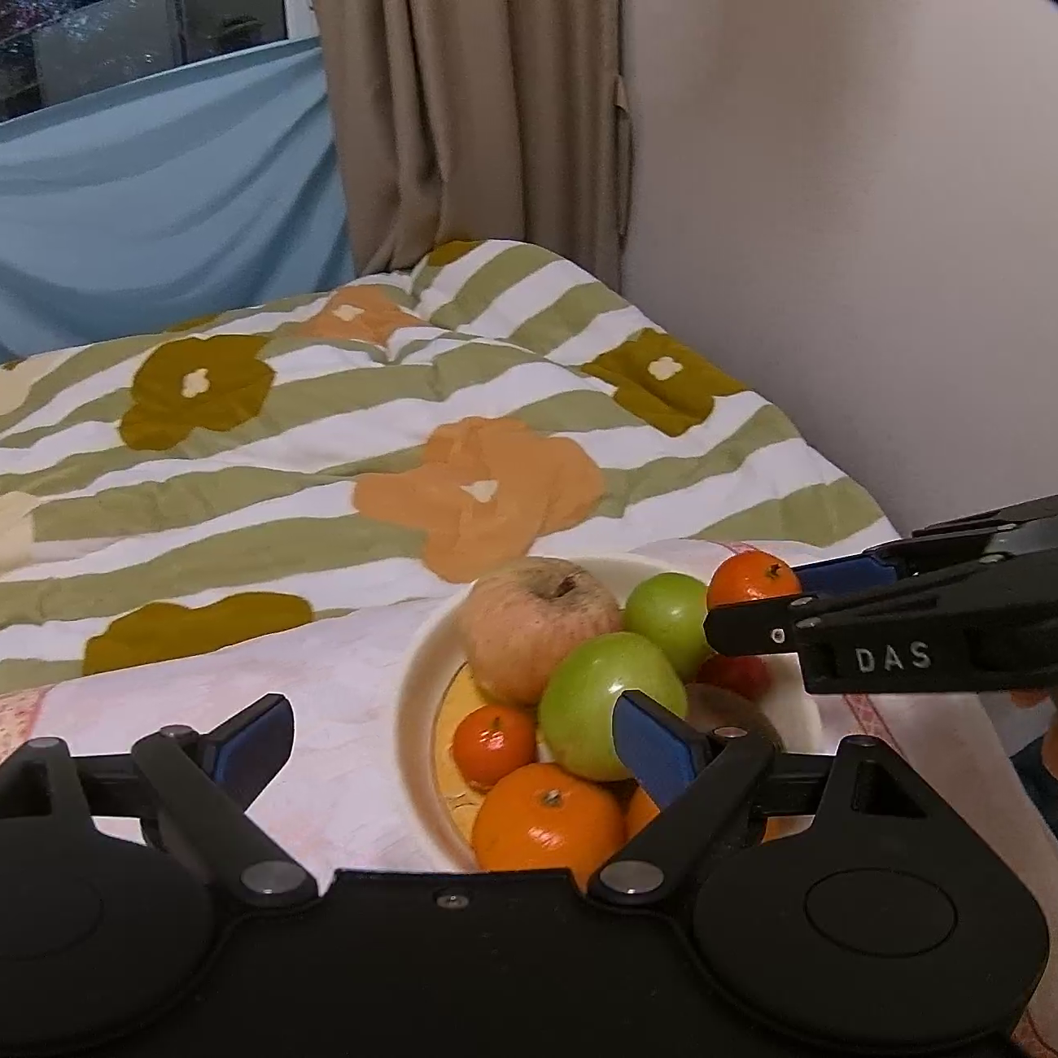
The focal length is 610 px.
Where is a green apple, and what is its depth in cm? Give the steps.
Location: (574, 714)
Opposite edges: (556, 760), (659, 648)
Size in the image = √((659 - 556)² + (760 - 648)²) = 152 px
Real size ≈ 5.6 cm
Depth = focal length · real size / size in the image = 610 · 5.6 / 152 = 22.5 cm
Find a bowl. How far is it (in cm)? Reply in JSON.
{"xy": [439, 795], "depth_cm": 25.4}
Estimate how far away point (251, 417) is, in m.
0.757
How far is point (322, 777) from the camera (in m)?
0.269
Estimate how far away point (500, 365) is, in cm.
79.5
